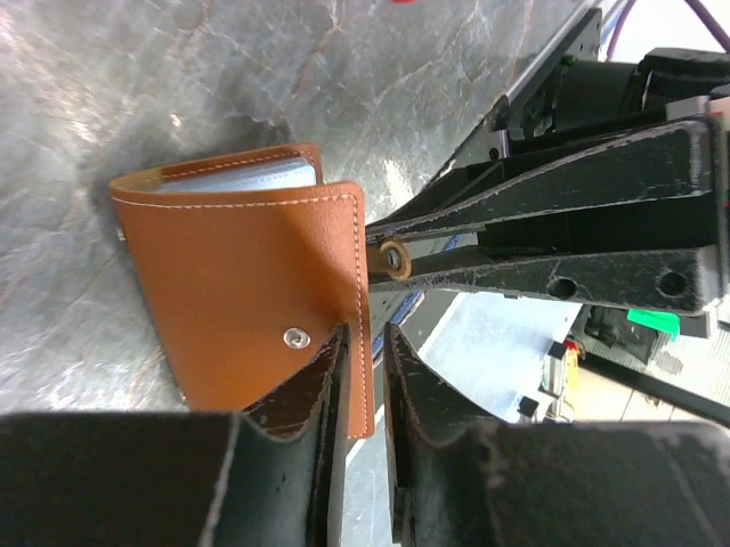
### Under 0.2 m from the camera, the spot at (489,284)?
yes

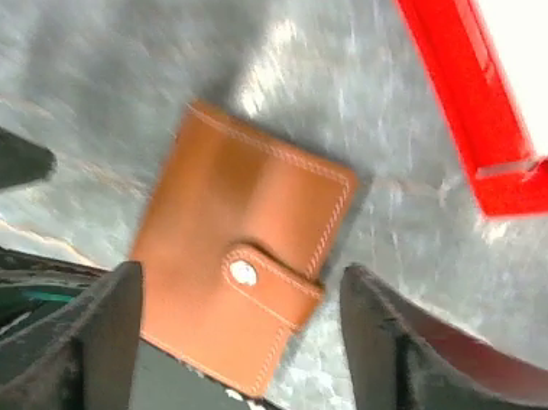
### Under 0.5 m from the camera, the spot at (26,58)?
yes

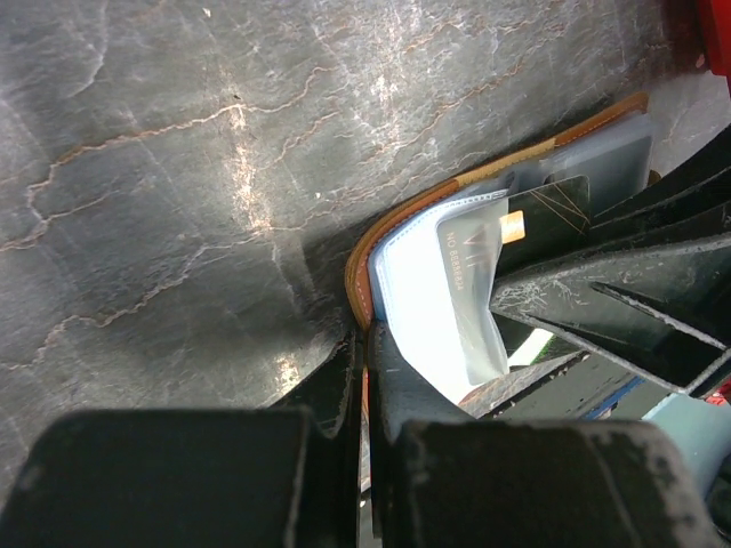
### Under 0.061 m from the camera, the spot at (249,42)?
no

